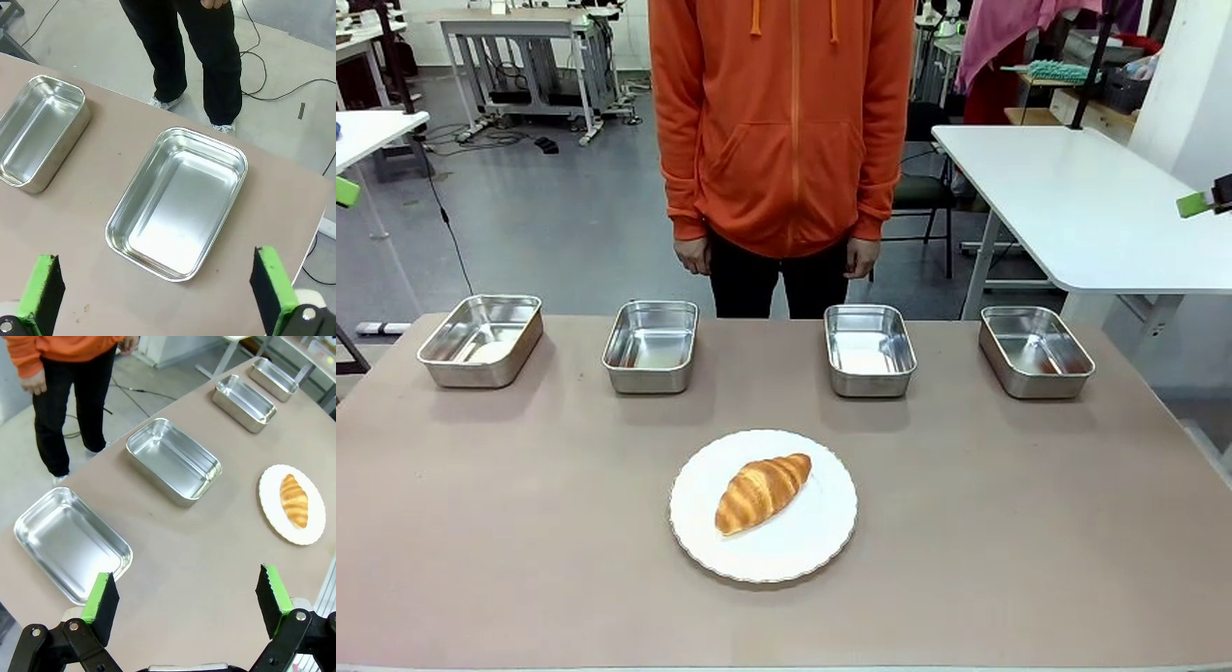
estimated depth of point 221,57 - 108 cm
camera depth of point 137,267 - 45 cm
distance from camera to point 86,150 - 54 cm
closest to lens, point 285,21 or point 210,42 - point 210,42
